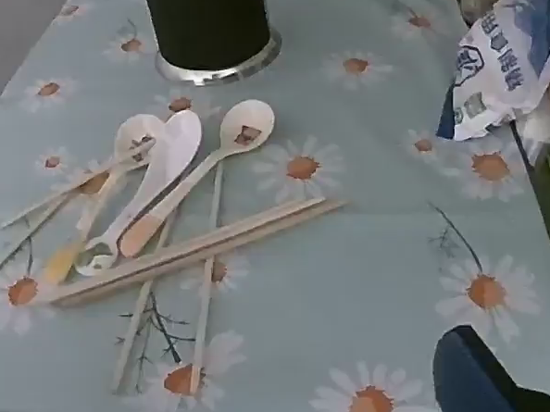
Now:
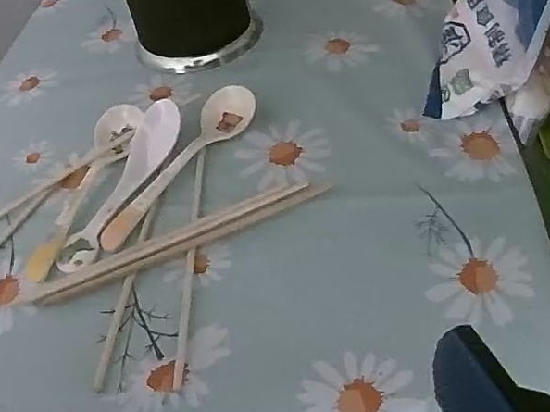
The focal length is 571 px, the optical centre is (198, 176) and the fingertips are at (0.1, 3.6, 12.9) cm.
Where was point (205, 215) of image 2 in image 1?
[223, 225]
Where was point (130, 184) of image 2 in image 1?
[149, 192]
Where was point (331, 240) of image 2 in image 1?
[345, 253]
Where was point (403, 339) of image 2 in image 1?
[412, 350]
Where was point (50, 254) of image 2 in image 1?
[69, 257]
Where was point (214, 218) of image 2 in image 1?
[231, 228]
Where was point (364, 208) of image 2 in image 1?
[378, 223]
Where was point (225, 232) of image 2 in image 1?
[242, 242]
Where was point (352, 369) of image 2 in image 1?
[364, 377]
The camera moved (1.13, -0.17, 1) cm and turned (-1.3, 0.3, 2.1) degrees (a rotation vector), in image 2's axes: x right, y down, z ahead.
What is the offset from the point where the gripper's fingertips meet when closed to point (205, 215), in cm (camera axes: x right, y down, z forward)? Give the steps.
Same point in image 1: (223, 225)
Lens distortion: small
Corrected for the turn = (223, 225) rotated by (1.3, -0.3, -2.1) degrees = (222, 211)
Shift in x = 222 - 205 = 17 px
Pixels from centre = 222 - 198 = 24 px
Depth = (focal length × move right - pixels from centre × move ahead) / shift = (571 × 1.13 - 24 × 1) / 17 = (645.23 - 24) / 17 = 621.23 / 17 = 36.5 cm
Right of the camera = (x - centre x) × depth / focal length = (205 - 198) × 36.5 / 571 = 0.4 cm
Down from the camera = (y - centre y) × depth / focal length = (215 - 176) × 36.5 / 571 = 2.5 cm
Offset = (right, down, depth) - fingertips = (0.4, 2.5, 36.5) - (0.1, 3.6, 12.9) = (0.3, -1.1, 23.6) cm
Between the fingers? no
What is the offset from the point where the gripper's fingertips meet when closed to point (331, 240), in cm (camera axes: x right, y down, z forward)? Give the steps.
Same point in image 1: (345, 253)
Lens distortion: too large to triangulate
Estimated depth ≈ 33.0 cm
Right of the camera ≈ 7.9 cm
Down from the camera ≈ 3.8 cm
Offset = (right, down, depth) - fingertips = (7.9, 3.8, 33.0) - (0.1, 3.6, 12.9) = (7.8, 0.2, 20.1) cm
Between the fingers? no
